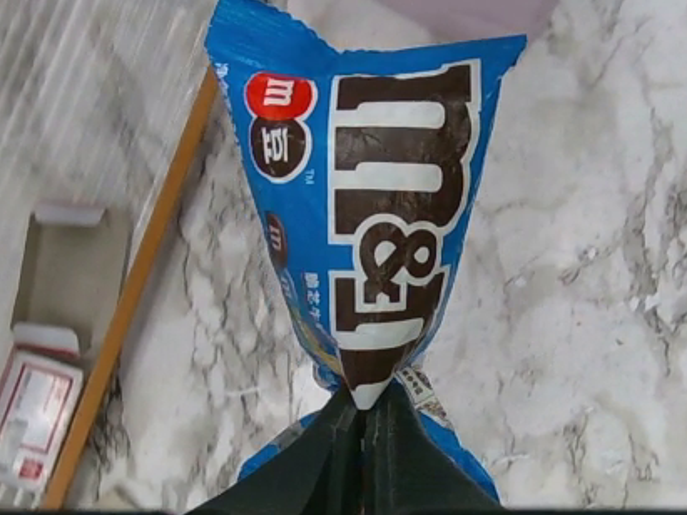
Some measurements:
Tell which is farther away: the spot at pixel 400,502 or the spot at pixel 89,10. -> the spot at pixel 89,10
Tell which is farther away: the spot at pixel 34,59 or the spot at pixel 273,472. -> the spot at pixel 34,59
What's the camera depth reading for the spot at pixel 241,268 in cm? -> 38.3 centimetres
